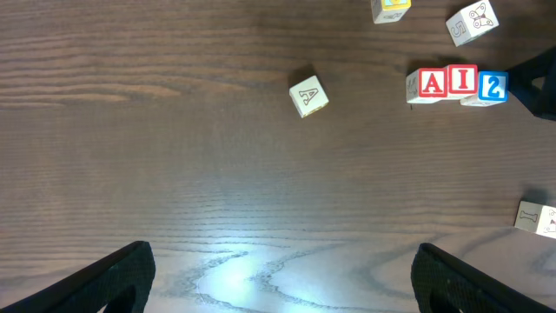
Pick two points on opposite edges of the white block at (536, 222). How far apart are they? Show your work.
Physical size: about 2.8 cm
Endpoints: (534, 232), (541, 205)
Size in pixels = sqrt((541 - 534)^2 + (232 - 205)^2) = 28 px
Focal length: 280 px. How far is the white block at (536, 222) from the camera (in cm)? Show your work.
Depth = focal length * physical size / size in pixels = 280 * 2.8 / 28 = 28.0 cm
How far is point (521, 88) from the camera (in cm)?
26.8
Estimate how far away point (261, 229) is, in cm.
31.6
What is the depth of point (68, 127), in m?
0.319
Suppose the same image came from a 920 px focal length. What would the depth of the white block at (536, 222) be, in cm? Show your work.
Depth = focal length * physical size / size in pixels = 920 * 2.8 / 28 = 92.0 cm
